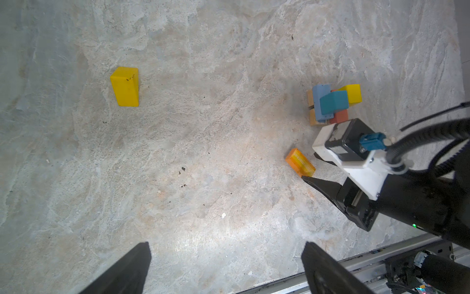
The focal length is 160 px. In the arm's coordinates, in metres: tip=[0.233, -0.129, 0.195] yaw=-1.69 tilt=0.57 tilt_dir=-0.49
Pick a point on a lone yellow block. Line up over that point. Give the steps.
Lone yellow block: pixel (126, 86)
Going straight down, the gripper lands at: (200, 196)
Error right in the picture ≈ -0.109 m
Error up in the picture ≈ 0.156 m
Picture right, in the arm's axes = (cos(yaw), sin(yaw)) = (cos(-1.69), sin(-1.69)) = (-0.119, -0.993)
Picture up, in the arm's axes = (-sin(yaw), cos(yaw)) = (0.993, -0.119)
Move = error right × picture right + error up × picture up = -0.109 × (-0.119, -0.993) + 0.156 × (0.993, -0.119) = (0.168, 0.090) m
Target = tip + move = (0.233, -0.129) + (0.168, 0.090) = (0.401, -0.039) m
Distance to move = √(0.168² + 0.090²) = 0.191 m
Lined up before moving (within 0.02 m)? 0.191 ≥ 0.02, so no
